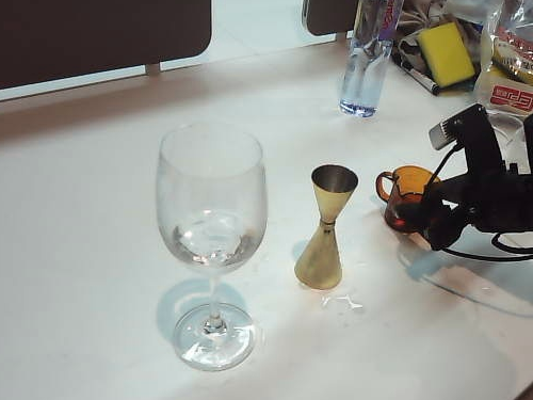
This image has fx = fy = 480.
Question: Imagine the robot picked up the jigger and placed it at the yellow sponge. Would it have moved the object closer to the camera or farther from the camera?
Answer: farther

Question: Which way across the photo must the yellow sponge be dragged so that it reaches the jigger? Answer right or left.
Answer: left

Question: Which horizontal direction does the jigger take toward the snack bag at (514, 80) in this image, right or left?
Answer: right

